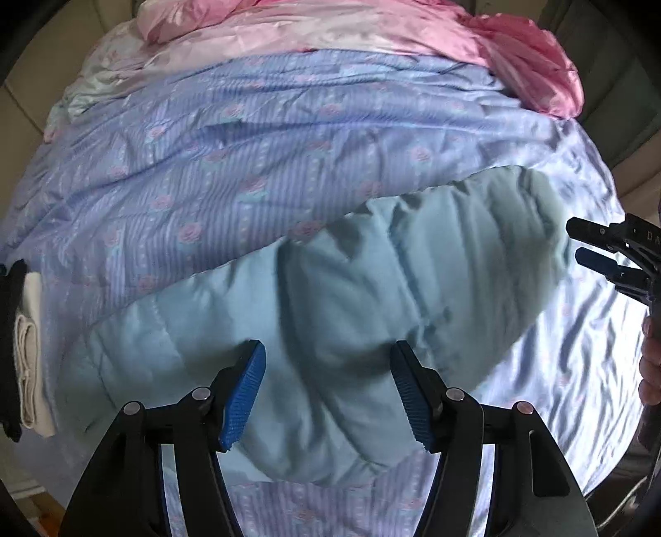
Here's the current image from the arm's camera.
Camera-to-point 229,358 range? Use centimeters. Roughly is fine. 11
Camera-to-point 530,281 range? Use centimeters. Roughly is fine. 12
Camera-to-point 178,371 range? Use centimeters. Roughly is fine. 11
